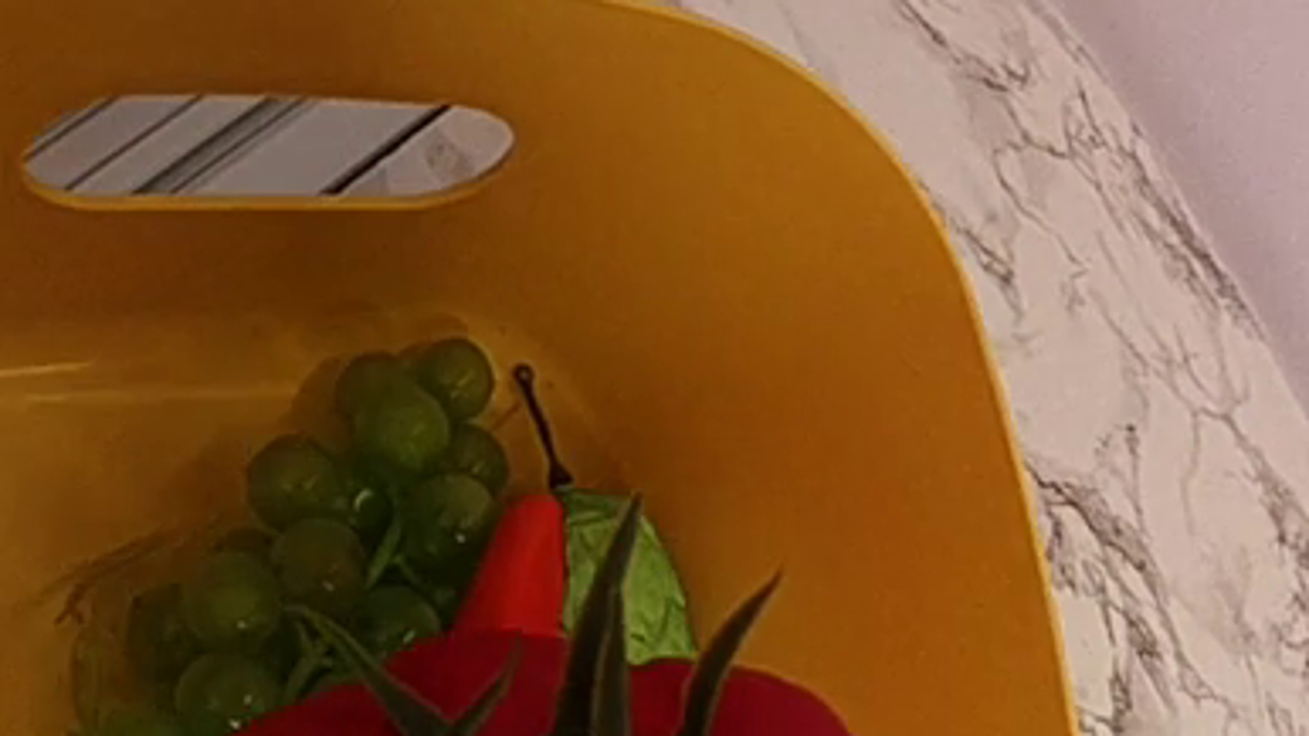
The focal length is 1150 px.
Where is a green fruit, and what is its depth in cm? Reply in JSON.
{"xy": [232, 598], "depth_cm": 19.8}
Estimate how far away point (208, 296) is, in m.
0.226
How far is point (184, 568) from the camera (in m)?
0.226
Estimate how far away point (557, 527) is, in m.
0.219
